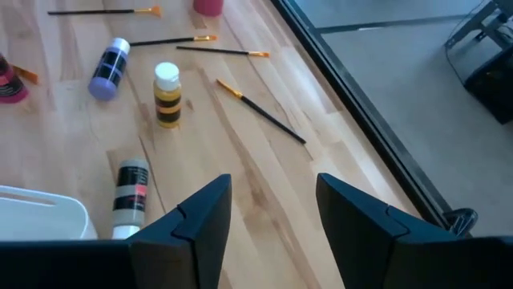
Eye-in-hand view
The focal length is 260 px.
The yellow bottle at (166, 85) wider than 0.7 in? Yes.
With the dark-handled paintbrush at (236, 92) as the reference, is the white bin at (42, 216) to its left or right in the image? Left.
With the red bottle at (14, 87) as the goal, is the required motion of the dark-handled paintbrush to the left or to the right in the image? Left.
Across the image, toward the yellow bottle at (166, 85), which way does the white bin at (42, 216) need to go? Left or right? Right.
